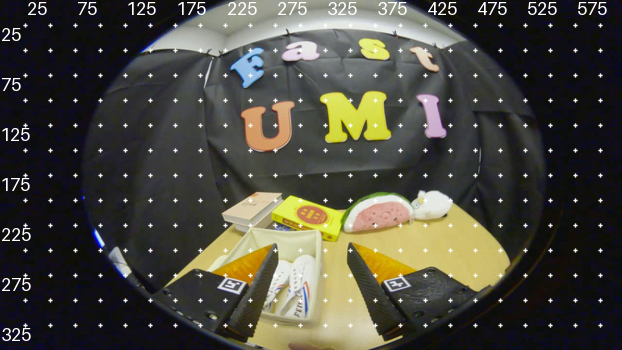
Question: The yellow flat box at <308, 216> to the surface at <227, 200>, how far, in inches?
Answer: 26.9 in

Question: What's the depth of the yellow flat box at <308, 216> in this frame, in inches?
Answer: 22.1 in

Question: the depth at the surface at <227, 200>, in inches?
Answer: 36.7 in

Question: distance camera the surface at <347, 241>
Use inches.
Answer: 19.5 in

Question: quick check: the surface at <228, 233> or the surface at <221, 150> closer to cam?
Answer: the surface at <228, 233>

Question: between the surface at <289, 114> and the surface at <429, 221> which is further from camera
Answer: the surface at <289, 114>

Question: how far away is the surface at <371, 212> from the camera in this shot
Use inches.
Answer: 20.6 in

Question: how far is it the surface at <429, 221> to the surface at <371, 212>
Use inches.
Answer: 10.9 in

